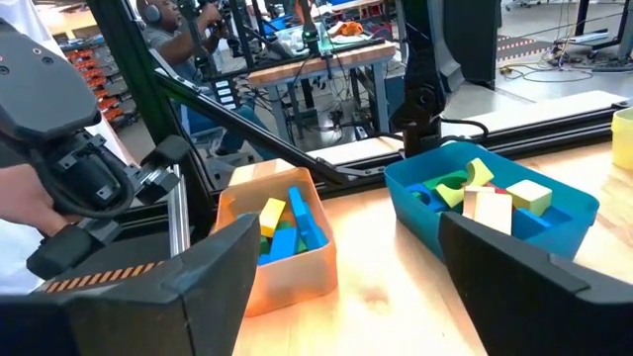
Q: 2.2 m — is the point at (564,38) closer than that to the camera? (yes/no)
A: No.
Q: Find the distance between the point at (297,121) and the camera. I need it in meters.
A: 2.80
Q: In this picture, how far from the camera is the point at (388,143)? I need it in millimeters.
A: 620
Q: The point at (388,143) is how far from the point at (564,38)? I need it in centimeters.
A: 402
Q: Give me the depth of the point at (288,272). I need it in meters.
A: 0.31
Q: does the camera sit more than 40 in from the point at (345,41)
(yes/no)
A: Yes.
